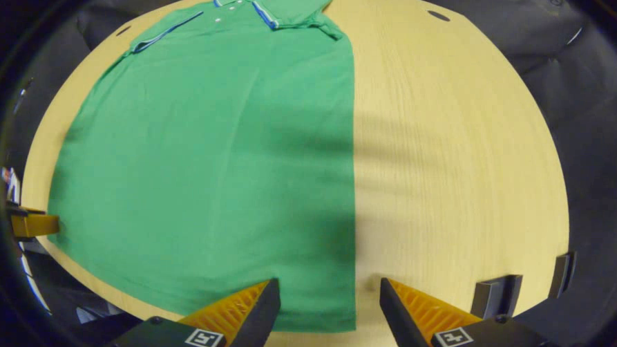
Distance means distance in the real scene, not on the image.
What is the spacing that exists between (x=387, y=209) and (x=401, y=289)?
66 mm

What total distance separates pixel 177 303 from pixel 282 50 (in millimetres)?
280

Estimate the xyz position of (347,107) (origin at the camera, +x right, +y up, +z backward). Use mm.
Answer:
(32, 64, -179)

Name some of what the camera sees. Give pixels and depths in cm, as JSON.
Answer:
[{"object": "shirt", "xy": [209, 155], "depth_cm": 15.7}]

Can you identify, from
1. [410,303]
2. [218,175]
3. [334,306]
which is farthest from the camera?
[218,175]

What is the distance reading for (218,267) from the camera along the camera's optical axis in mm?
131

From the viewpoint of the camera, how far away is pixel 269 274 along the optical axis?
133 mm

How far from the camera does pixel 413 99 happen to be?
0.19 meters

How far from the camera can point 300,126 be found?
169 mm

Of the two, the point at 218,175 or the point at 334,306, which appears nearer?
the point at 334,306

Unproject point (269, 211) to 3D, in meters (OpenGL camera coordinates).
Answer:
(-0.027, -0.029, -0.146)

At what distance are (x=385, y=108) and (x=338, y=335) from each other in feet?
0.70

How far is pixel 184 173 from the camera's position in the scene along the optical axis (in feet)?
0.50

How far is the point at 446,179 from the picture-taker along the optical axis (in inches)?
6.32

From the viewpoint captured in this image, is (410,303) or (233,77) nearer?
(410,303)

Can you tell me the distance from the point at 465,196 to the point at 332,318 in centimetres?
15.5

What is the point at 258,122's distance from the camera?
16.8 cm

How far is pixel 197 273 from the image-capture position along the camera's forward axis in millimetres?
129
